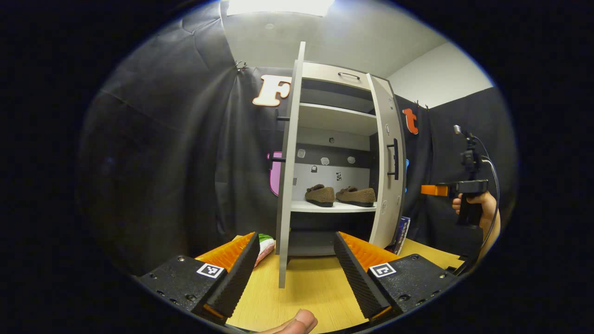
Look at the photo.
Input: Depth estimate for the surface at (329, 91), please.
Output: ~65.2cm
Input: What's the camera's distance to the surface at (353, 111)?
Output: ~58.3cm
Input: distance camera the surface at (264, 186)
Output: ~83.0cm
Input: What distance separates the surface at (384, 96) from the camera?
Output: ~48.8cm
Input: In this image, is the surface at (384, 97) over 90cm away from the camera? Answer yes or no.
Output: no
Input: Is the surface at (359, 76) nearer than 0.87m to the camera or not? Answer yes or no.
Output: yes
